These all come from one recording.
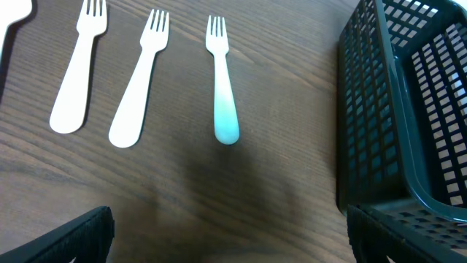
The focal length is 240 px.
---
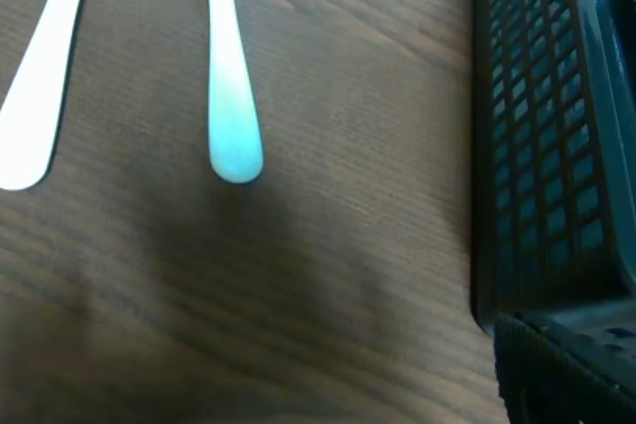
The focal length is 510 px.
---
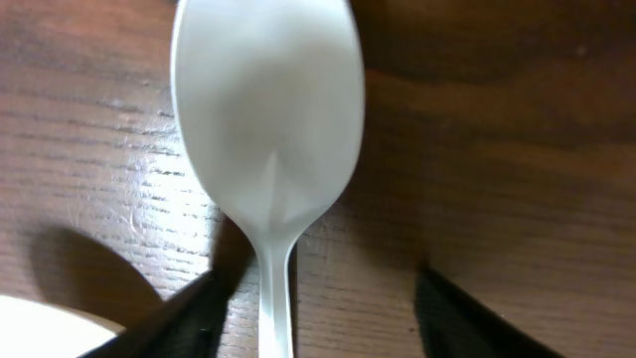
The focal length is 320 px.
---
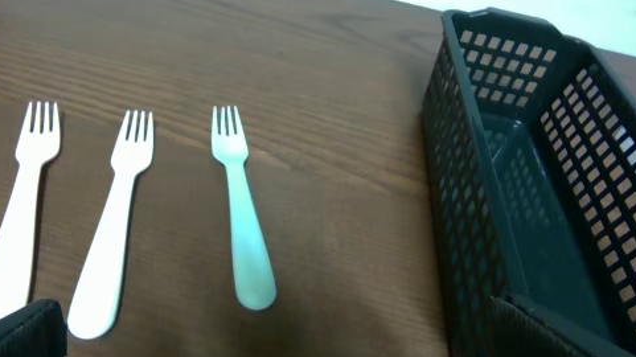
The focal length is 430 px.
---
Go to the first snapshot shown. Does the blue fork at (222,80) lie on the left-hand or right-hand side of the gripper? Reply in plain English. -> The blue fork at (222,80)? left.
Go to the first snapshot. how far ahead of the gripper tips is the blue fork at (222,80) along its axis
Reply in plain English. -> Looks like 17.2 cm.
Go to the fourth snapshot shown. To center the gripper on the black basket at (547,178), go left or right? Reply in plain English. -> Right, no doubt.
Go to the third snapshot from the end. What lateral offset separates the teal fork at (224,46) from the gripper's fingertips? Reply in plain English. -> Just about 1.4 cm left.
